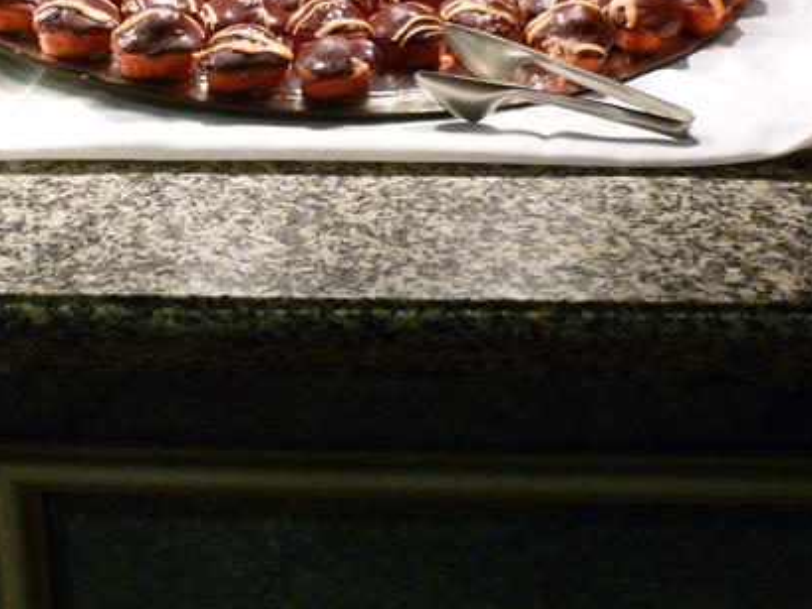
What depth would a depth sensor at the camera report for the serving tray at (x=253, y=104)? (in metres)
1.72 m
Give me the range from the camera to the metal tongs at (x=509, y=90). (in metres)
1.69 m
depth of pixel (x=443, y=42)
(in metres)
1.77 m
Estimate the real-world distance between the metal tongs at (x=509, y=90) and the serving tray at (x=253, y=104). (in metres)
0.20 m
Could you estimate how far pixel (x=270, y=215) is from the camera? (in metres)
1.63 m
